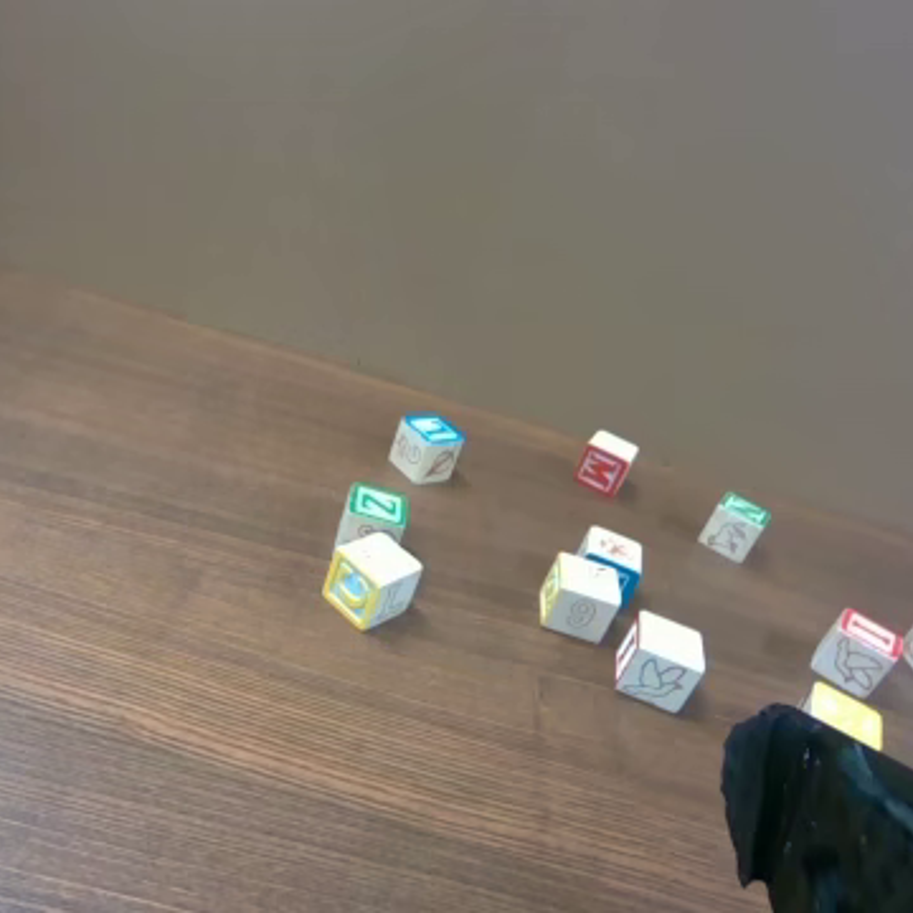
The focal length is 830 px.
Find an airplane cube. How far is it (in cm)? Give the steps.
Position in the image: (663, 647)
Edges: (644, 702), (676, 624)
Span in pixels = √((676 − 644)² + (702 − 624)²) = 84 px
True span ≈ 3.9 cm
Distance from the camera = focal length × true span / span in pixels = 830 × 3.9 / 84 = 38.5 cm
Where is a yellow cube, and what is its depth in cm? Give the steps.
Position in the image: (838, 701)
Edges: (810, 695), (881, 733)
Span in pixels = √((881 − 810)² + (733 − 695)²) = 81 px
True span ≈ 3.4 cm
Distance from the camera = focal length × true span / span in pixels = 830 × 3.4 / 81 = 34.8 cm
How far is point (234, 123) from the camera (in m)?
0.56
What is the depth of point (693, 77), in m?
0.51
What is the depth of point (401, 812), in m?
0.30
